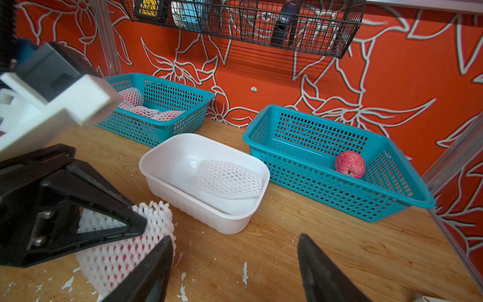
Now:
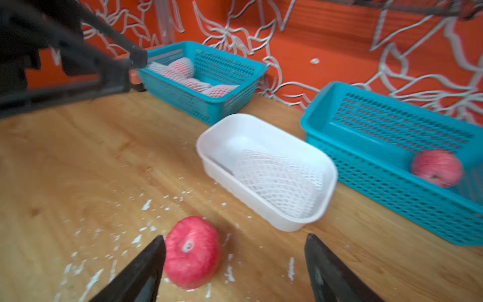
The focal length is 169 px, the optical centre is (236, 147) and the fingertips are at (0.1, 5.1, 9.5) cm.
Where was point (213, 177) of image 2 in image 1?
[158, 195]
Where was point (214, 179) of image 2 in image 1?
[160, 197]
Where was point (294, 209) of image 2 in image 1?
[237, 208]
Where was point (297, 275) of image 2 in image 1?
[250, 278]
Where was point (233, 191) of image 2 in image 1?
[179, 206]
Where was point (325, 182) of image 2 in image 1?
[262, 183]
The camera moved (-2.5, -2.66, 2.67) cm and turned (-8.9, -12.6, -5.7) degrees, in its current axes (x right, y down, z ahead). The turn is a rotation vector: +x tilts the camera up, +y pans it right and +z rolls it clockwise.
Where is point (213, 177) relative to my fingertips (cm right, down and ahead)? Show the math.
In image 1: (158, 195)
Lens distortion: small, but non-square pixels can throw off triangulation
Depth by eye ≈ 34.0 cm
Right of the camera ≈ -4.6 cm
Down from the camera ≈ 5.6 cm
Offset = (right, down, depth) - fingertips = (-4.6, 5.6, 34.0) - (0.1, 5.1, 9.5) = (-4.7, 0.5, 24.5) cm
Between the fingers? no
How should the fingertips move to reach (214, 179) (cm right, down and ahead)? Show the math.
In image 1: (160, 197)
Lens distortion: small, but non-square pixels can throw off triangulation
Depth by eye ≈ 34.6 cm
Right of the camera ≈ -4.4 cm
Down from the camera ≈ 6.2 cm
Offset = (right, down, depth) - fingertips = (-4.4, 6.2, 34.6) - (0.1, 5.1, 9.5) = (-4.5, 1.1, 25.1) cm
Between the fingers? no
